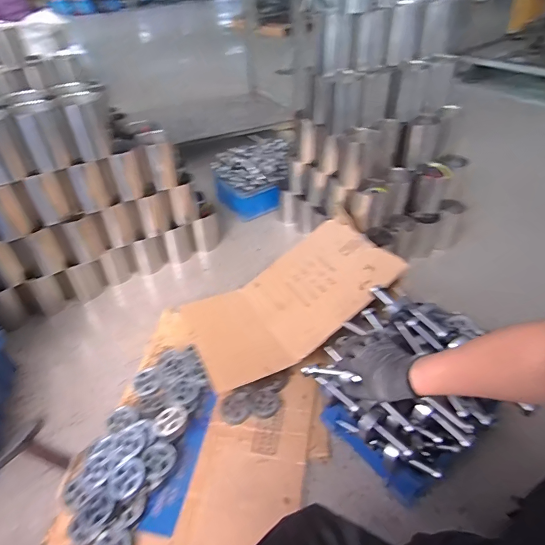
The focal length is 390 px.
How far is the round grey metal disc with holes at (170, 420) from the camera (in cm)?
97.2
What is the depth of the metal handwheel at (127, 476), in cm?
87.1
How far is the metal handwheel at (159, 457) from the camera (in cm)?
91.8
